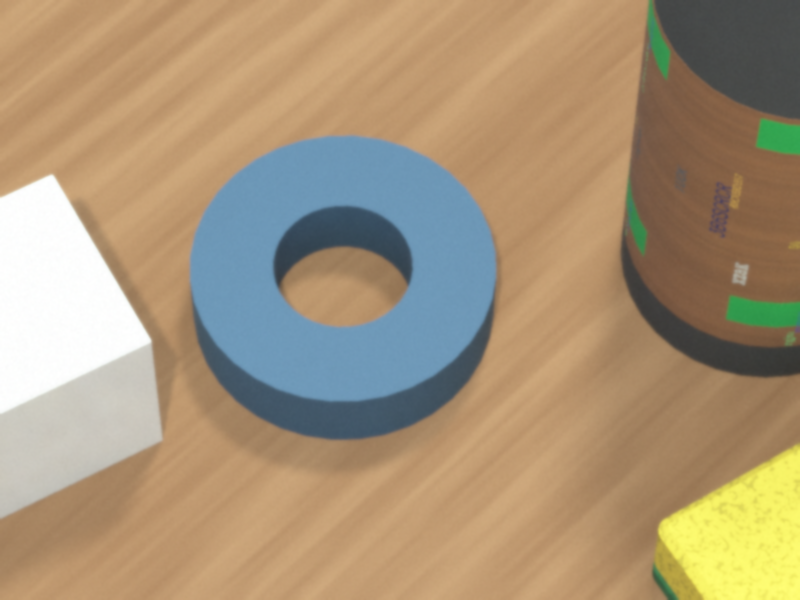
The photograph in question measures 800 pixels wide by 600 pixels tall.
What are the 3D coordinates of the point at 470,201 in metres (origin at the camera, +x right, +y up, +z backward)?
(0.016, 0.023, -0.827)

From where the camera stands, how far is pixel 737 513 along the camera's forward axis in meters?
0.781

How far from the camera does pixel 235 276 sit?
0.817 m

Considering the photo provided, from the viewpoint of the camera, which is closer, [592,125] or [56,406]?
[56,406]

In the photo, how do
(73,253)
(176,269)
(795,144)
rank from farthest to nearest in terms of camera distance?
(176,269) > (73,253) > (795,144)

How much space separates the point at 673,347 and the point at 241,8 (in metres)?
0.139

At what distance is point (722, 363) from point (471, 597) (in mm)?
82

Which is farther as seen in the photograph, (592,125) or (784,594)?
(592,125)

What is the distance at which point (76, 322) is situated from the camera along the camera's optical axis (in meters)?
0.777

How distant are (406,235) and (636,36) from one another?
0.295 feet

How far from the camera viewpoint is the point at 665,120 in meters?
0.761

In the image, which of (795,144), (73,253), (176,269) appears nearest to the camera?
(795,144)

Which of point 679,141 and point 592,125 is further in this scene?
point 592,125

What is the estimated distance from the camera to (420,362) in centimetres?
80.6

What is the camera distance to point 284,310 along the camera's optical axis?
0.813m

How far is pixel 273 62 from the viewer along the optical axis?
2.848ft

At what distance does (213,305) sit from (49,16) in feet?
0.337

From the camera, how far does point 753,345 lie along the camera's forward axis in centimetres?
81.3

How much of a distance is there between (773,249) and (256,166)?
0.129 meters

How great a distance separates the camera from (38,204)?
2.598 feet

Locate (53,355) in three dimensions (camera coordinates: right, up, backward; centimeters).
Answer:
(-7.5, -1.2, -77.3)

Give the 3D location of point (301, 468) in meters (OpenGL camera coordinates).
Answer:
(-0.022, -0.038, -0.814)

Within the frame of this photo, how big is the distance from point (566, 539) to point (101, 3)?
7.17 inches
